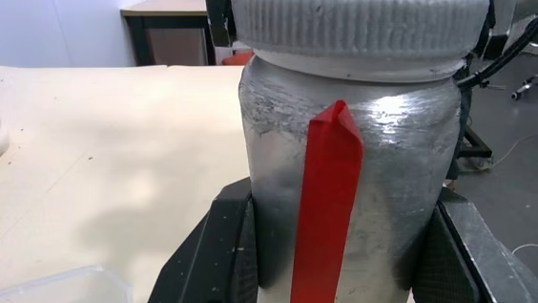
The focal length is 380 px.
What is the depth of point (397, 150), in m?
0.063
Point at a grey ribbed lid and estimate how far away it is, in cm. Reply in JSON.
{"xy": [315, 11], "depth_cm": 5.6}
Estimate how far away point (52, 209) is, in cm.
33.8
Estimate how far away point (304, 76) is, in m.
0.063
